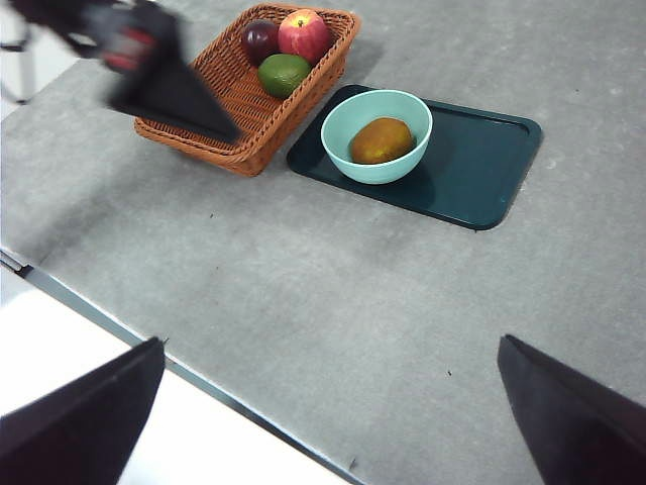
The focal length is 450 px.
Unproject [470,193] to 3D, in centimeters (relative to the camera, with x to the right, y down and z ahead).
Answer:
(14.8, -5.1, 48.3)

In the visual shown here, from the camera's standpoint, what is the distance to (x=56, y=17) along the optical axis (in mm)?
327

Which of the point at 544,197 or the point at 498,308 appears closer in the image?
the point at 498,308

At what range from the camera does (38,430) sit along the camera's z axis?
0.078 m

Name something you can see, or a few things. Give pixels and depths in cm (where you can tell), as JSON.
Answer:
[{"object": "orange-brown fruit", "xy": [382, 139], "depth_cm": 48.9}, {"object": "mint-teal bowl", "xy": [342, 141], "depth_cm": 52.6}, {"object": "plate", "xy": [486, 173], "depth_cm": 49.4}, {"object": "brown wicker basket", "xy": [232, 110]}]

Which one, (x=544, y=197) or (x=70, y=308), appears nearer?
(x=544, y=197)

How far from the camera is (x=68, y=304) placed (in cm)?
51.0

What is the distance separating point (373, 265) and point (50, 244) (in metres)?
0.403

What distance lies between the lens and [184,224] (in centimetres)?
54.0

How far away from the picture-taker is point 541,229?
446mm

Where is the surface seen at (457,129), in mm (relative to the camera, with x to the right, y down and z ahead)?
(150, -132, 540)

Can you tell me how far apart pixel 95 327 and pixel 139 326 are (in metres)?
0.053

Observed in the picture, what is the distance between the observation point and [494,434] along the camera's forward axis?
352 mm

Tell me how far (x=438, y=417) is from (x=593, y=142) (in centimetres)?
34.0

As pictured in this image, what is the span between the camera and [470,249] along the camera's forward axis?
449 mm

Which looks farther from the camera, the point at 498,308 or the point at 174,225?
the point at 174,225

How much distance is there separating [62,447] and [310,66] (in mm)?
588

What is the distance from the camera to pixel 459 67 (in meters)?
0.609
